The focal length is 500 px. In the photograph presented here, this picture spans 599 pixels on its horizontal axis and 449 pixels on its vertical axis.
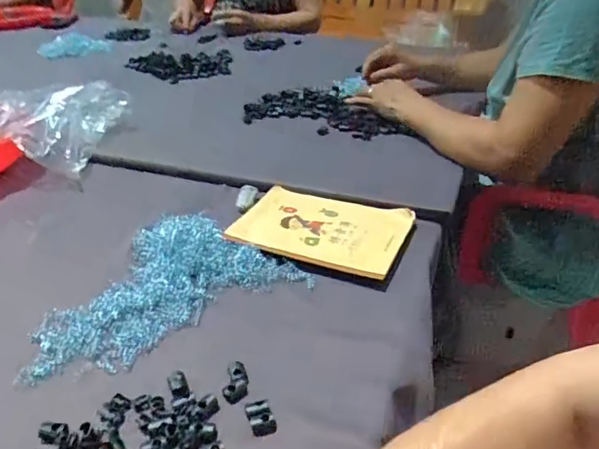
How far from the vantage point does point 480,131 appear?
73.7cm

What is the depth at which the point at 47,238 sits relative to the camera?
0.806 meters

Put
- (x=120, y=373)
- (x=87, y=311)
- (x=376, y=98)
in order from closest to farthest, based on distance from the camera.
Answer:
(x=120, y=373)
(x=87, y=311)
(x=376, y=98)

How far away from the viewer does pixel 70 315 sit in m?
0.522

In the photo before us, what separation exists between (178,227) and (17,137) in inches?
13.80

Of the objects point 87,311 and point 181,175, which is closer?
point 87,311

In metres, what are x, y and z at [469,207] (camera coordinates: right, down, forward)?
(0.275, -0.027, 0.786)

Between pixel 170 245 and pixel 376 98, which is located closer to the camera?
pixel 170 245

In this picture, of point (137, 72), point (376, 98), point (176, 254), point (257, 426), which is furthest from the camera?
point (137, 72)

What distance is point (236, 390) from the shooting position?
1.421ft

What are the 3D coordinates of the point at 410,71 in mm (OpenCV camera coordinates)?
(229, -315, 1009)

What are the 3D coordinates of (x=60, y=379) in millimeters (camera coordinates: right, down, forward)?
(-220, 143, 467)

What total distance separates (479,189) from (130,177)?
0.558 meters

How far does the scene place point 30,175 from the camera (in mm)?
788

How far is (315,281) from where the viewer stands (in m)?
0.562

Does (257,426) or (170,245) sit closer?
(257,426)

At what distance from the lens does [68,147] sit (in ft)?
2.651

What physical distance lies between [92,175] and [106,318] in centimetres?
36.1

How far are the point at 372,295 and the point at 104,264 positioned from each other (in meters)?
0.517

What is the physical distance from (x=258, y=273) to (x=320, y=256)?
0.076 metres

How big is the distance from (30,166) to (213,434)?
57.1 centimetres

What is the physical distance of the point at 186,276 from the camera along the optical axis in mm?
558

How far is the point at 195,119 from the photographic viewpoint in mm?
1415
